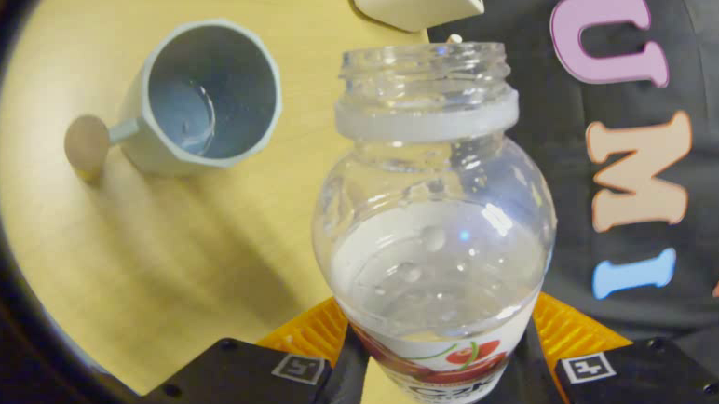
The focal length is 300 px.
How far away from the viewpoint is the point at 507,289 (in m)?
0.07

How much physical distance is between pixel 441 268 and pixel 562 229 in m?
0.80

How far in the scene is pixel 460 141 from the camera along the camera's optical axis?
62 millimetres

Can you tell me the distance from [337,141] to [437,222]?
0.923 feet

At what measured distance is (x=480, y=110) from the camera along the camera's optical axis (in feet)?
0.19

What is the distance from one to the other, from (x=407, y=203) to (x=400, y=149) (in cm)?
1.4

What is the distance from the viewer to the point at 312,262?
279mm

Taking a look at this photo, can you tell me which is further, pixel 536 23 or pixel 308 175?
pixel 536 23

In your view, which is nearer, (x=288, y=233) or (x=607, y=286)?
(x=288, y=233)

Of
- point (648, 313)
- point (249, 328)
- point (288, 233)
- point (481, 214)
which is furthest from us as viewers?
point (648, 313)

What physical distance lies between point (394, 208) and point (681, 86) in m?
0.85

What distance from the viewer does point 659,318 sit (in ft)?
1.88

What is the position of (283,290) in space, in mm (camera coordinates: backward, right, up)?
(-250, -69, -87)

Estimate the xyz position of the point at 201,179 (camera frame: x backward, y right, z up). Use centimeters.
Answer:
(-20.1, -11.7, 1.4)

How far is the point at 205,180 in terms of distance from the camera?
0.669ft

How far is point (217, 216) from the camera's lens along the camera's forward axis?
0.21 metres

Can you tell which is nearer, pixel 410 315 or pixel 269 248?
pixel 410 315

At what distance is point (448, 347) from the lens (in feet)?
0.25

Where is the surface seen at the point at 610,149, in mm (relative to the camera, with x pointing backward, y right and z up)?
(-543, 596, 134)

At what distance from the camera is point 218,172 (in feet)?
0.70

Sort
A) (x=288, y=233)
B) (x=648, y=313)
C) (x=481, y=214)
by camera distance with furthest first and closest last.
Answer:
(x=648, y=313) > (x=288, y=233) > (x=481, y=214)

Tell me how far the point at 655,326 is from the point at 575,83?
3.248 ft

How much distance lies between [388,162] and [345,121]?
1.5 centimetres
